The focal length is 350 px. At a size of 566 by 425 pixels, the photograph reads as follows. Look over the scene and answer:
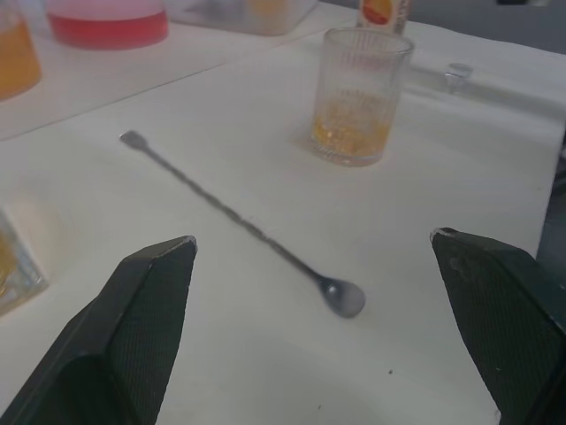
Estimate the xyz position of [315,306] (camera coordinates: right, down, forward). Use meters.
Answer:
(0.018, 0.052, 0.197)

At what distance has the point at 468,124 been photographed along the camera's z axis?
38.3cm

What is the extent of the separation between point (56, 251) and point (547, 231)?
340 millimetres

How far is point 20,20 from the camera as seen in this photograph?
1.184ft

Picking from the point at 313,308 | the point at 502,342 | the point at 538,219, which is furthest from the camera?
the point at 538,219

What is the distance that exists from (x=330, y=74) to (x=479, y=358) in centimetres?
23.6

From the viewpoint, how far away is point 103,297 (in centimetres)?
6.6

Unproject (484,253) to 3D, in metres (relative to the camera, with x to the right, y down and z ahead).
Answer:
(0.043, 0.009, 0.076)

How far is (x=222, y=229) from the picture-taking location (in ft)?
0.783

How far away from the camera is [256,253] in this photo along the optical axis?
22.4cm

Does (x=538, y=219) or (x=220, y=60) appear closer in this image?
(x=538, y=219)

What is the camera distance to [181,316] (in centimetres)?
8.9

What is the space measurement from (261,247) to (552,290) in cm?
17.7

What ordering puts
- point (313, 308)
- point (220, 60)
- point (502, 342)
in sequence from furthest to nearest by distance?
1. point (220, 60)
2. point (313, 308)
3. point (502, 342)

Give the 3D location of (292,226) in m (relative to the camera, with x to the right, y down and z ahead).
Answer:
(0.006, 0.009, 0.246)

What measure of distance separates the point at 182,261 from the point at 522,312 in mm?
75

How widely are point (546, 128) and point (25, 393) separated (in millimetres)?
485

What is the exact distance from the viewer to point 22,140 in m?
0.318

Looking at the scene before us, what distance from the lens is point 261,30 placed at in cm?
54.9

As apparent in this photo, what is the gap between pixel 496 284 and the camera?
7.1 cm

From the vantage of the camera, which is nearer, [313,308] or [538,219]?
[313,308]

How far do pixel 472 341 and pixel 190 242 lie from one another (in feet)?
0.244

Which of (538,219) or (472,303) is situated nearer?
(472,303)
